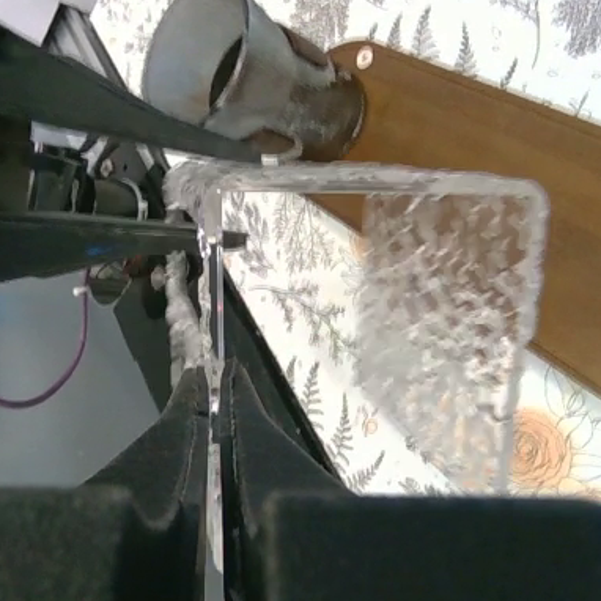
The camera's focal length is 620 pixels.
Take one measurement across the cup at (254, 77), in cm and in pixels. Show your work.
Actual size ~ 13.0 cm
Edge pixels: (158, 23), (357, 136)
Apparent size = sqrt((357 - 158)**2 + (136 - 23)**2) = 229 px
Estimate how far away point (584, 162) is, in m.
0.275
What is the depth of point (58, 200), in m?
0.474
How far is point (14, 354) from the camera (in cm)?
75.0
